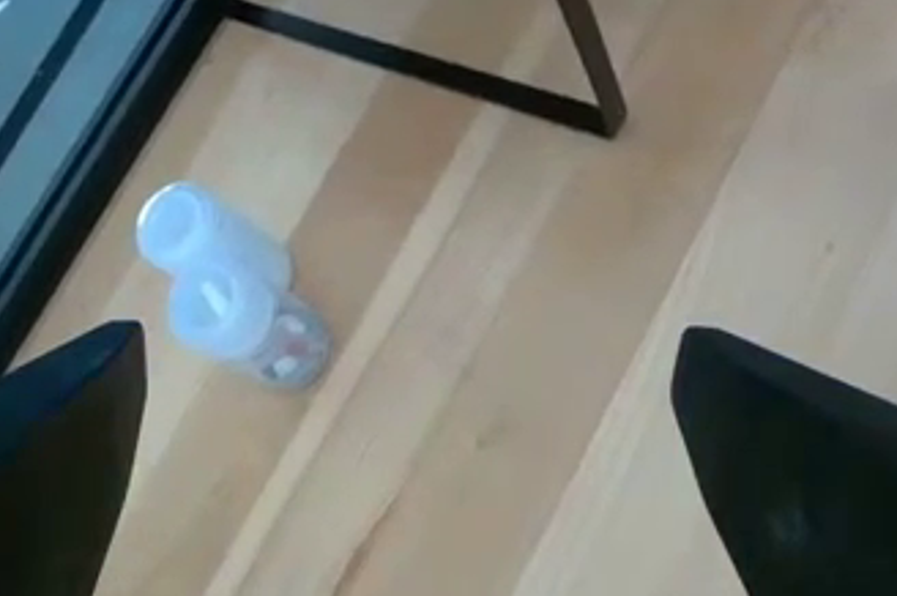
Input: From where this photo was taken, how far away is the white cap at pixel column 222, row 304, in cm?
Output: about 29.3 cm
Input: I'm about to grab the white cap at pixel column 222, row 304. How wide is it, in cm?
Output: about 3.6 cm
